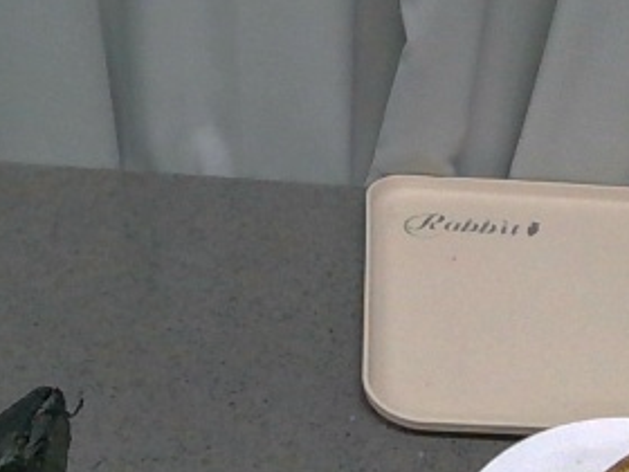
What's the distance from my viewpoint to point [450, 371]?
about 0.518m
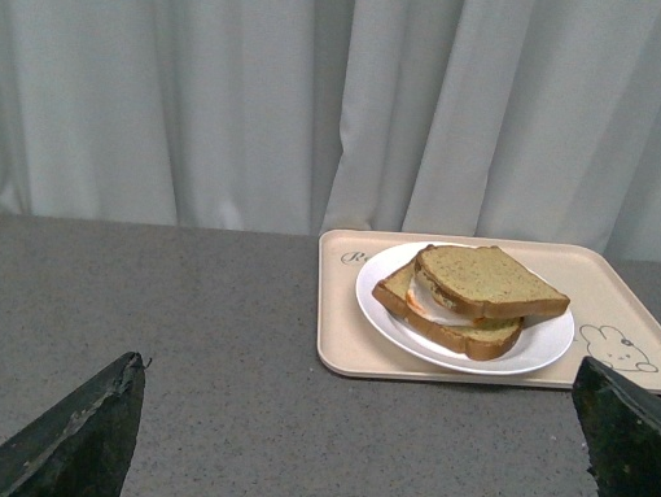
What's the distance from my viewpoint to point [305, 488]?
about 0.373m
